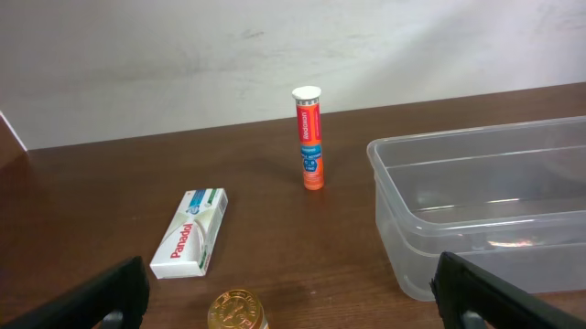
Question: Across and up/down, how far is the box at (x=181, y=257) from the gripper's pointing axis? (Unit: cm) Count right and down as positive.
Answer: -11.1, +14.0

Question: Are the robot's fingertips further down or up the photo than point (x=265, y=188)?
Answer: down

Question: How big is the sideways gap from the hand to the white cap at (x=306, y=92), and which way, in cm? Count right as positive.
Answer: +1.4

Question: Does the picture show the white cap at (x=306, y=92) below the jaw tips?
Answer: no

